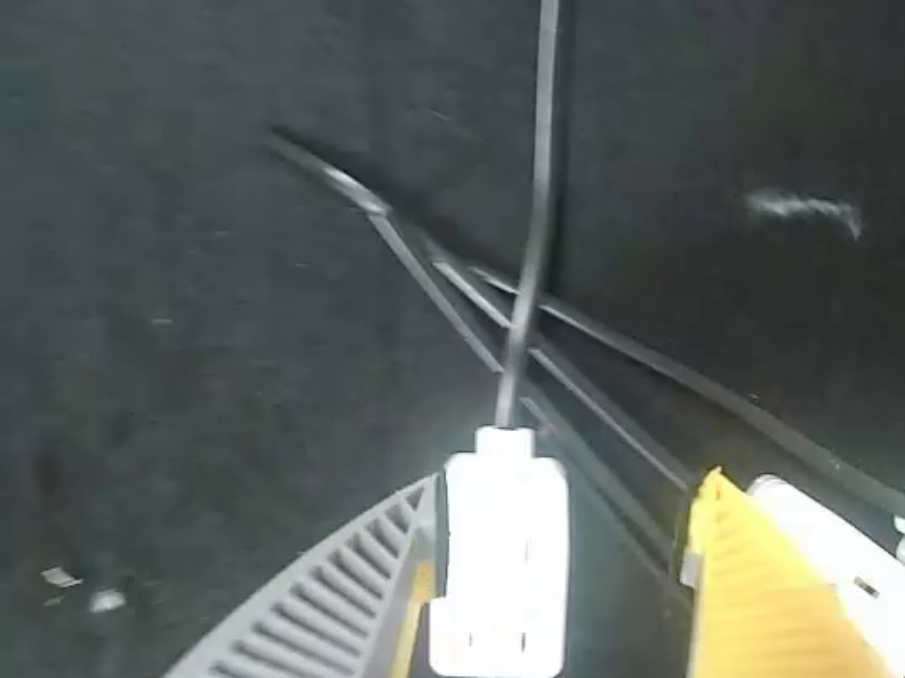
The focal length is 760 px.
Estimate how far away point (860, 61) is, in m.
0.157
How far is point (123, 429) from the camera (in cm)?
17.0
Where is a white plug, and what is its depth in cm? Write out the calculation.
Position in the image: (498, 614)
Opposite edges: (494, 676), (507, 429)
Span in the image = sqrt((507 - 494)**2 + (676 - 429)**2) = 247 px
Real span ~ 4.9 cm
Depth = focal length * real span / span in the image = 760 * 4.9 / 247 = 15.1 cm
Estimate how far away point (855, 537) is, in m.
0.165
